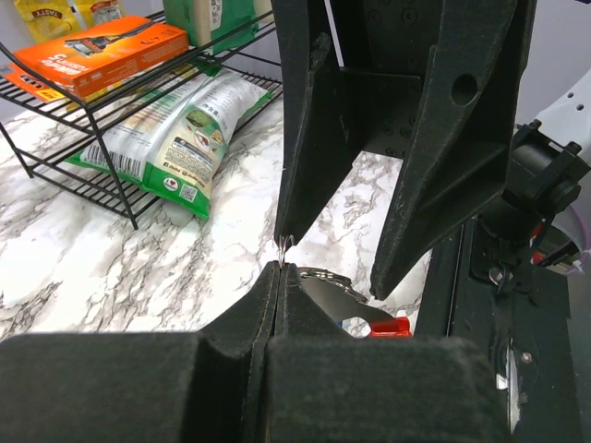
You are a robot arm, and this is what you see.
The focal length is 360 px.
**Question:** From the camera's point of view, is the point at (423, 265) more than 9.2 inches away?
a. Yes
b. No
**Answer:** a

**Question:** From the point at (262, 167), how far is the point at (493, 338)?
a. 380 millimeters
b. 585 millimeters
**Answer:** a

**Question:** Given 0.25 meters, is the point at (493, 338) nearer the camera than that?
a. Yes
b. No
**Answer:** b

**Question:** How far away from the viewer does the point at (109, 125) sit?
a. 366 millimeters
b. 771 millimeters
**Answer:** a

